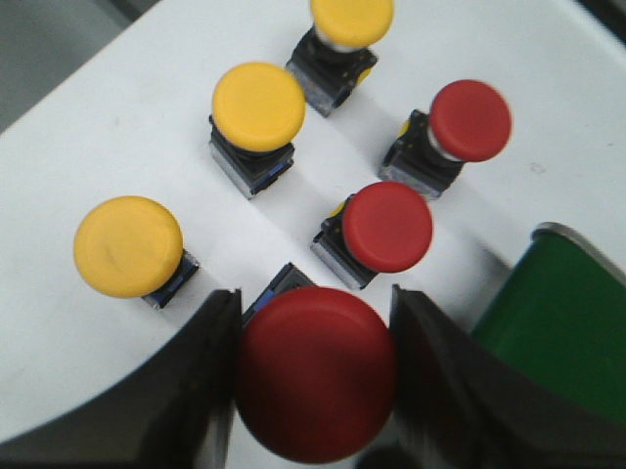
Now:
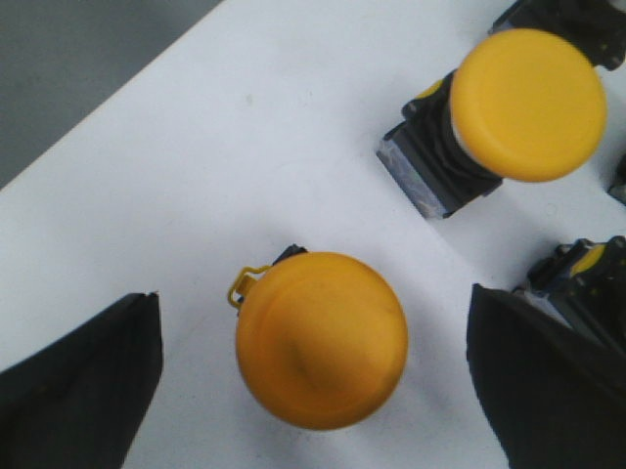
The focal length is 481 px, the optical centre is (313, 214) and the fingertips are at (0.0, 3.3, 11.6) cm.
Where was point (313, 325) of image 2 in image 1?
[119, 235]
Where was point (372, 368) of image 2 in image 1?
[155, 257]
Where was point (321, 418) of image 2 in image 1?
[124, 288]
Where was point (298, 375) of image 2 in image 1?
[110, 263]
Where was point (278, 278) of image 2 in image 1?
[99, 211]
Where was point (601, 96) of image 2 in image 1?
[300, 97]
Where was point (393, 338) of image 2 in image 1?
[169, 241]
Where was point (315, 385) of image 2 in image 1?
[120, 268]
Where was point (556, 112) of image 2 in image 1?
[272, 108]
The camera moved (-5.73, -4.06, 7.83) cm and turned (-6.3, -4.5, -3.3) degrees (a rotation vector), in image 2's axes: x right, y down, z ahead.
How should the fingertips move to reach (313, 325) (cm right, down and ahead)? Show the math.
Match in image 1: (119, 235)
Lens distortion: small
With the camera's turn undone = (119, 235) rotated by (6.3, 4.5, 3.3) degrees = (162, 172)
Parallax in y = 172 - 325 = -153 px
Pixels from centre = 172 - 214 = -42 px
Depth = (focal length * move down - pixels from centre * move ahead) / parallax = (481 * (-4.06) - (-42) * 7.83) / (-153) = (-1952.86 - (-328.86)) / (-153) = -1624 / (-153) = 10.6 cm
Right of the camera = (x - centre x) * depth / focal length = (313 - 313) * 10.6 / 481 = 0.0 cm
Down from the camera = (y - centre y) * depth / focal length = (325 - 214) * 10.6 / 481 = 2.4 cm
From the fingertips = (right, down, depth) - fingertips = (0.0, 2.4, 10.6) - (0.0, 3.3, 11.6) = (0.0, -0.9, -1.0) cm
Between the fingers? maybe
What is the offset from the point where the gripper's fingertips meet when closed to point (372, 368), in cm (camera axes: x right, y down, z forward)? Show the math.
Match in image 1: (155, 257)
Lens distortion: small
With the camera's turn undone = (155, 257) rotated by (6.3, 4.5, 3.3) degrees = (196, 196)
Parallax in x = 196 - 372 = -176 px
Pixels from centre = 196 - 313 = -117 px
Depth = (focal length * move right - pixels from centre * move ahead) / parallax = (481 * (-5.73) - (-117) * 7.83) / (-176) = (-2756.13 - (-916.11)) / (-176) = -1840.02 / (-176) = 10.5 cm
Right of the camera = (x - centre x) * depth / focal length = (372 - 313) * 10.5 / 481 = 1.3 cm
Down from the camera = (y - centre y) * depth / focal length = (368 - 214) * 10.5 / 481 = 3.4 cm
From the fingertips = (right, down, depth) - fingertips = (1.3, 3.4, 10.5) - (0.0, 3.3, 11.6) = (1.3, 0.1, -1.1) cm
Between the fingers? yes
